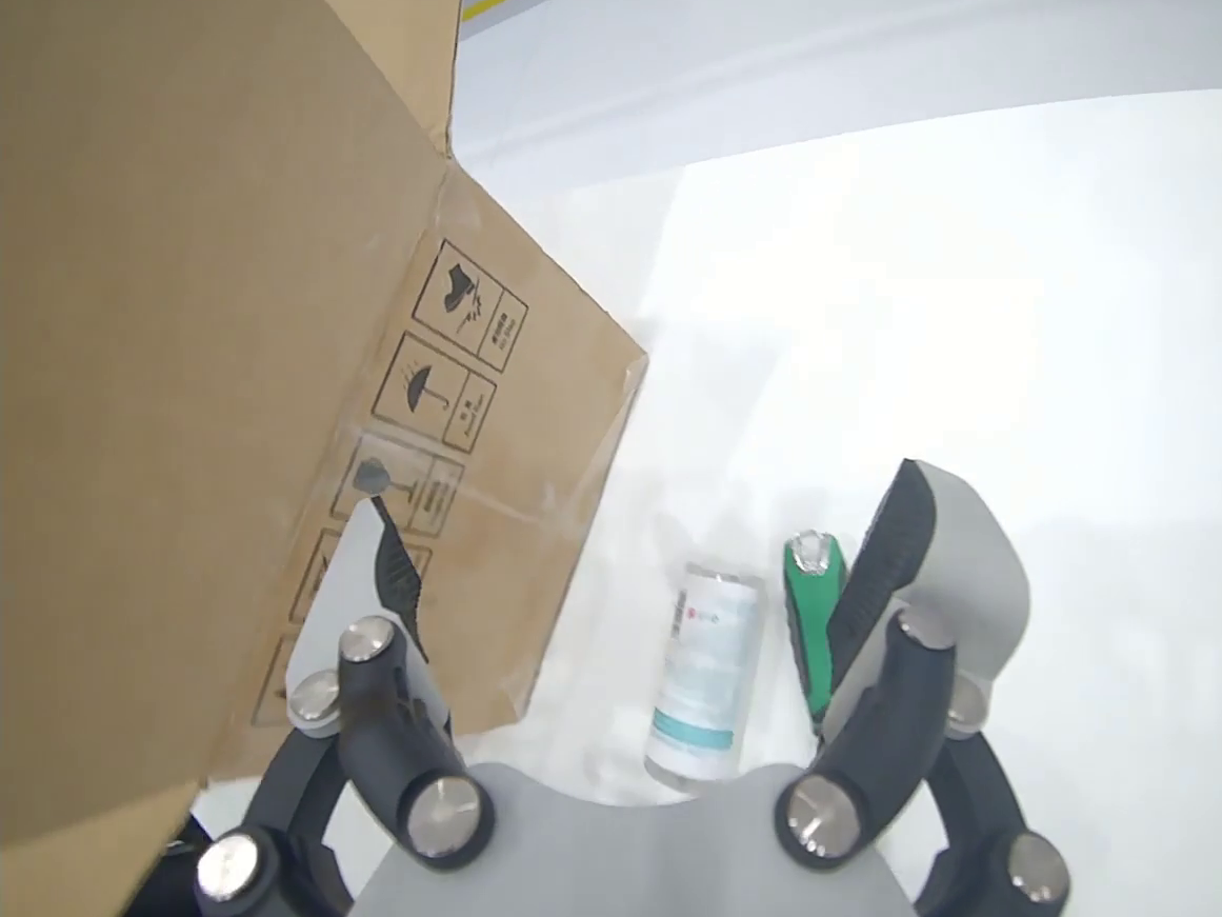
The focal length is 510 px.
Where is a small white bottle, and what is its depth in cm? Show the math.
Position in the image: (713, 650)
Edge pixels: (663, 671), (750, 689)
Size in the image = sqrt((750 - 663)^2 + (689 - 671)^2) = 89 px
Actual size ≈ 3.8 cm
Distance from the camera = focal length * actual size / size in the image = 510 * 3.8 / 89 = 21.8 cm
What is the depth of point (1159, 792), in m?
0.169
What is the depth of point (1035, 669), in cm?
19.8
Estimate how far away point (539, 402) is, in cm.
25.2
